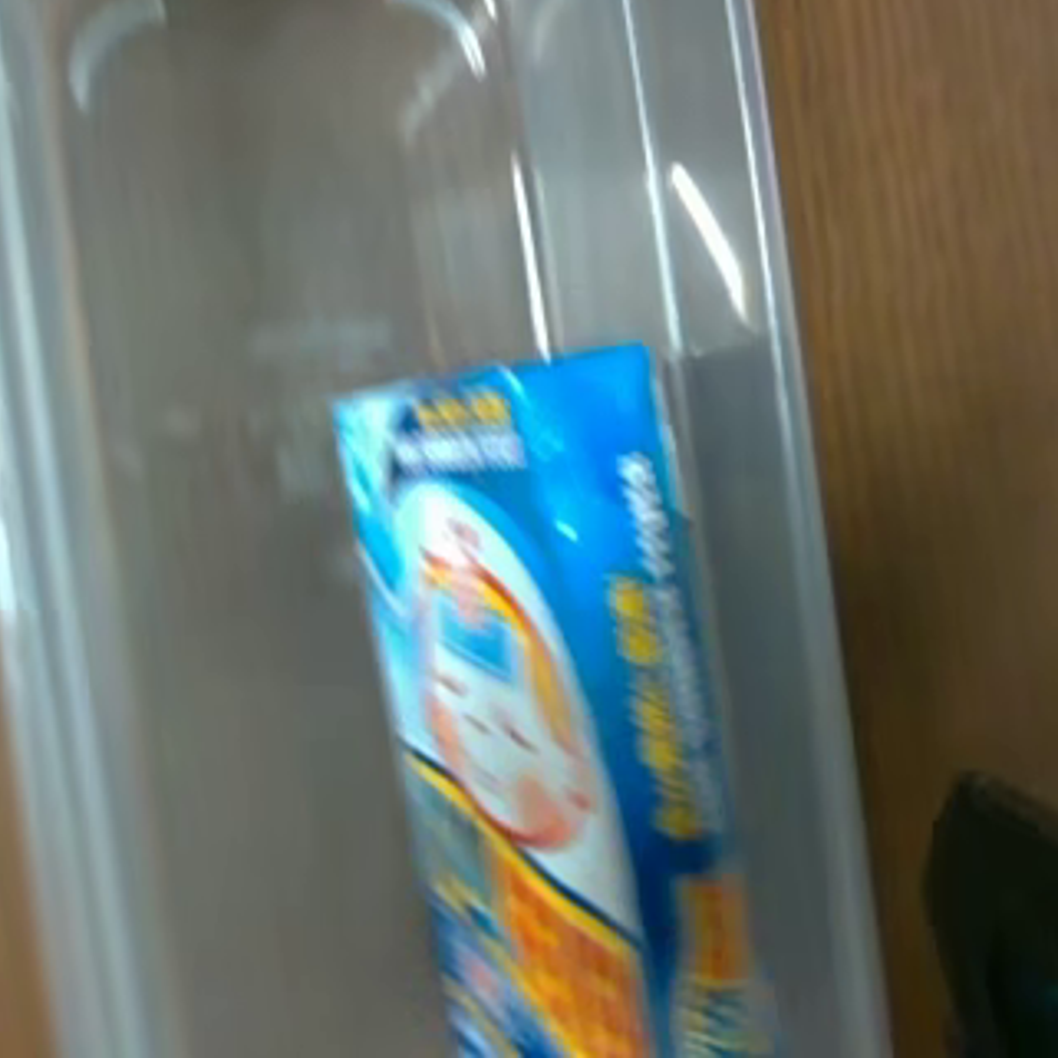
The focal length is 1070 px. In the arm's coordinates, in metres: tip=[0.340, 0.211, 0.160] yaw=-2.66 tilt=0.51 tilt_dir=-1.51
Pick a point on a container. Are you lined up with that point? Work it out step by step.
Container: pixel (351, 107)
Spot straight below the gripper: (243, 626)
Error right in the image ≈ 0.024 m
Error up in the image ≈ 0.127 m
Image right, in the arm's axes = (cos(yaw), sin(yaw)) = (cos(-2.66), sin(-2.66)) = (-0.886, -0.463)
Image up, in the arm's axes = (-sin(yaw), cos(yaw)) = (0.463, -0.886)
Move = error right · image right + error up · image up = 0.024 · (-0.886, -0.463) + 0.127 · (0.463, -0.886) = (0.038, -0.124) m
New position = tip + move = (0.340, 0.211) + (0.038, -0.124) = (0.378, 0.087) m
Length of the move = √(0.038² + (-0.124)²) = 0.130 m
Lined up (within 0.02 m)? 0.130 ≥ 0.02, so no
